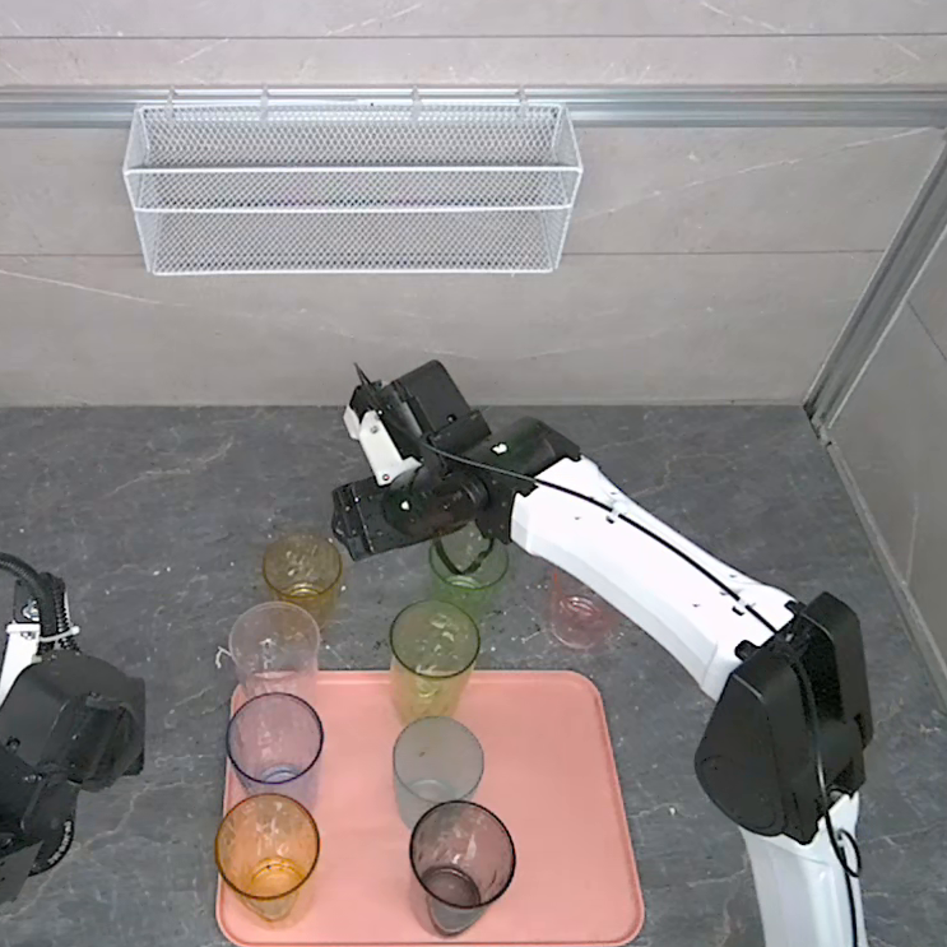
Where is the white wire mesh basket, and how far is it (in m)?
(217, 203), 0.904 m
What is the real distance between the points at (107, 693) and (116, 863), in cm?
42.2
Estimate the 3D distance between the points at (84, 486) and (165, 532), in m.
0.130
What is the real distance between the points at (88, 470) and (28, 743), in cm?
71.1
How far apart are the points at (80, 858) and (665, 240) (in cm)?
91.3
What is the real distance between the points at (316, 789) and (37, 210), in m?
0.696
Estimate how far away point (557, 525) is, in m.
0.613
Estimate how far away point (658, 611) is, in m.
0.570
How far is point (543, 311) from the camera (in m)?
1.163
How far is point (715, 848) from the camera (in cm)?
87.2
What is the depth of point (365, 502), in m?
0.802
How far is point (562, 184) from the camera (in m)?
0.916
